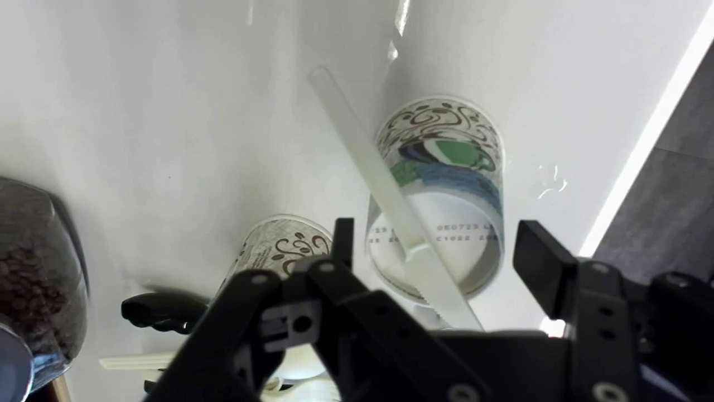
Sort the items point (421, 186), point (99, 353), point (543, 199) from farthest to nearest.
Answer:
point (99, 353) → point (543, 199) → point (421, 186)

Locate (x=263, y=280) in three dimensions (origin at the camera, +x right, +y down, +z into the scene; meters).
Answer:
(-0.026, 0.021, 0.112)

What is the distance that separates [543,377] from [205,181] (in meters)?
0.292

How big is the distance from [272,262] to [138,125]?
15.0cm

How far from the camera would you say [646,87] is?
24.0 cm

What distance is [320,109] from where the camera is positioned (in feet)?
0.914

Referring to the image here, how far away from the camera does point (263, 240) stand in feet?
0.996

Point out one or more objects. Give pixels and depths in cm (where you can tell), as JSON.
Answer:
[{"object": "fork", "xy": [304, 392]}, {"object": "pale plastic knife", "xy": [385, 184], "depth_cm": 16.4}, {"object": "upside-down paper cup", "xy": [460, 153], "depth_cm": 19.6}, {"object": "black utensil", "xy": [162, 311], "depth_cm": 35.8}]

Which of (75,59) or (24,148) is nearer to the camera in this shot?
(75,59)

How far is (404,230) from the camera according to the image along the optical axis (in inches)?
6.39

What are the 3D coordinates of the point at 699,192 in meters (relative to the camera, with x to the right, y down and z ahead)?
(0.955, -0.027, 1.152)

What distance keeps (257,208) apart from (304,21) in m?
0.145

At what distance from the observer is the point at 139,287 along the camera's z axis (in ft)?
1.288

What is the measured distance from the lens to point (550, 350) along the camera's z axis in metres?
0.090

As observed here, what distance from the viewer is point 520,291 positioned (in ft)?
1.046

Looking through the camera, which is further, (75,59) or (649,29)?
(75,59)

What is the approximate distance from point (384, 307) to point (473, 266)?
93 millimetres

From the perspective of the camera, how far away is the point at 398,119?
254mm
